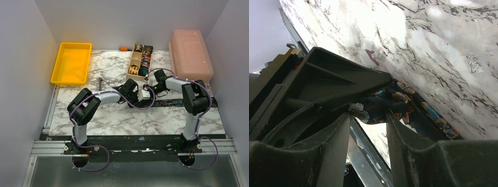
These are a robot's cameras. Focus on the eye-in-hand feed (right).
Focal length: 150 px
Roughly how far is the surface at column 407, row 97 from the surface at column 470, row 41 in the actual scene, in mm? -> Approx. 73 mm.
Estimate how far the surface at column 252, row 131 lies from the surface at column 378, row 146 in the physical scene. Report lengths in mm. -> Approx. 246 mm.
With the surface at column 470, row 41 as zero, what's the depth of the surface at column 423, row 126, in mm? -> Approx. 53 mm.
Out of the surface at column 407, row 97 and the surface at column 252, row 131, which one is the farther away? -> The surface at column 407, row 97.
Estimate the camera's range to the surface at column 378, row 146. Report lengths in mm. -> Approx. 306 mm.
